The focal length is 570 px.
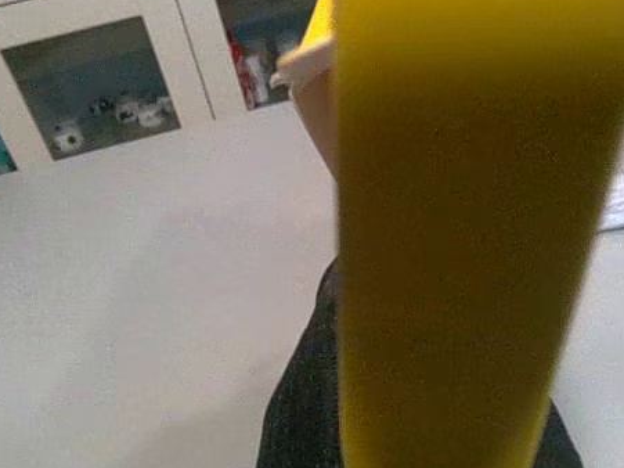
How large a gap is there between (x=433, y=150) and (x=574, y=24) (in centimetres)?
1.6

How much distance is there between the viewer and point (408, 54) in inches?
1.93

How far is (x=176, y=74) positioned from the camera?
974 millimetres

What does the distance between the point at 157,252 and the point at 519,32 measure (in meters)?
0.339

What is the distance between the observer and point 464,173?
49 millimetres

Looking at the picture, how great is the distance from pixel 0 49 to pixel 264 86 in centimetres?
43.0

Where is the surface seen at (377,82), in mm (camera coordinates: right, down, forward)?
(6, -13, 50)

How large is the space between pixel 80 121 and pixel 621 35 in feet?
3.606

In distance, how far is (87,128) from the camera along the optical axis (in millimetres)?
1043

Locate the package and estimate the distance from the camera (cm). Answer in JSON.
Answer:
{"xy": [491, 173], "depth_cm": 4.9}

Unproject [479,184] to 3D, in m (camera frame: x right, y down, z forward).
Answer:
(0.015, -0.004, 0.049)

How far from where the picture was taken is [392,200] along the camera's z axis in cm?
5.0

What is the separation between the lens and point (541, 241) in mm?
50

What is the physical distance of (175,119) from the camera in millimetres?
1046

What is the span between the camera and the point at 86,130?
104.4 cm
